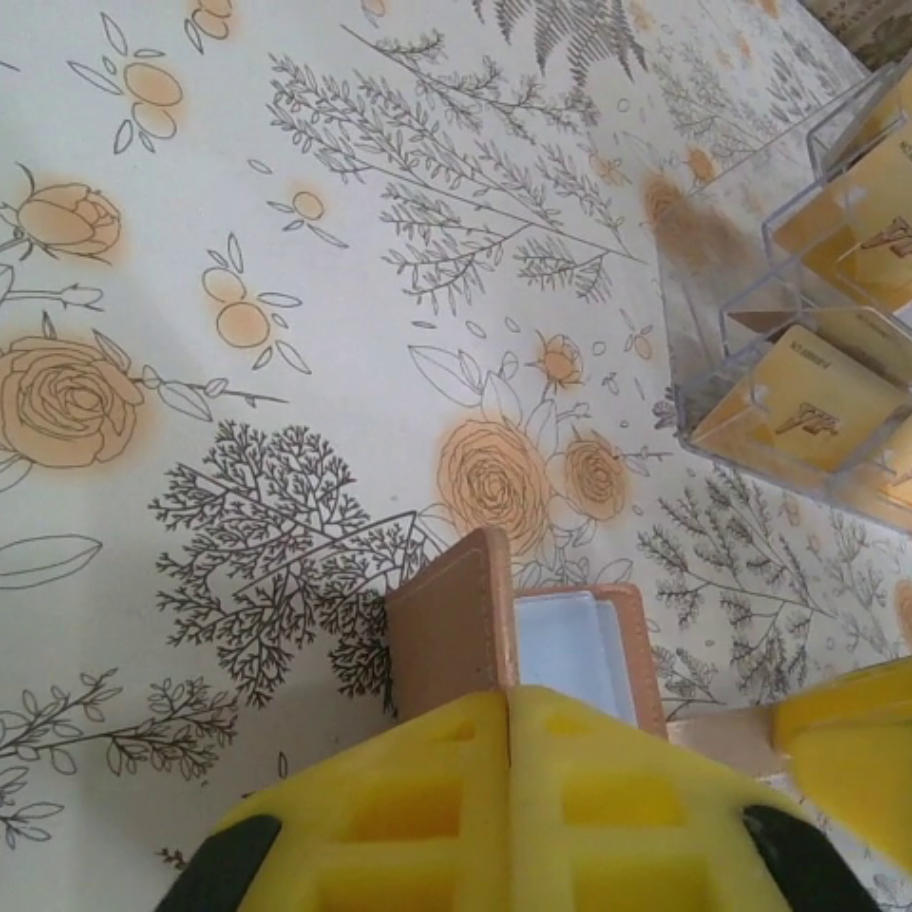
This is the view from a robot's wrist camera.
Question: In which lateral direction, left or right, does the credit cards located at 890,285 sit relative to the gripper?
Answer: Right

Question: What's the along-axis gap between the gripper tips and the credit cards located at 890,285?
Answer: Around 22.2 cm

